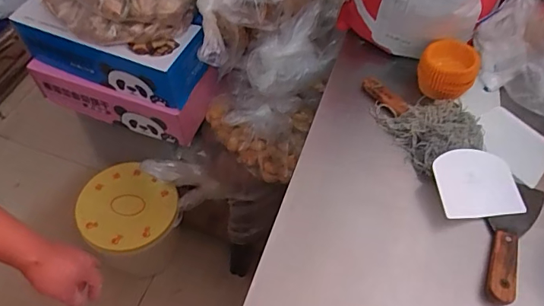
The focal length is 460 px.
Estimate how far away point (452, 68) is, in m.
0.677
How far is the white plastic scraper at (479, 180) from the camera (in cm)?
62.3
